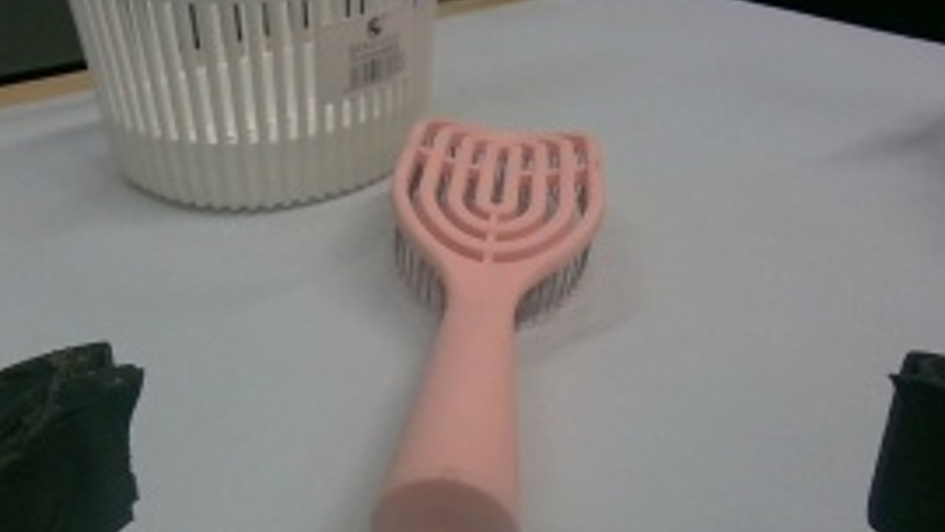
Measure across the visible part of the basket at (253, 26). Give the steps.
True size ≈ 13.8 cm
Edge pixels: (89, 68), (428, 68)
Apparent size = 428 − 89 = 339 px
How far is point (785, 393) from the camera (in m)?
0.233
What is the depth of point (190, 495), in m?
0.195
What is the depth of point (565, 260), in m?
0.242
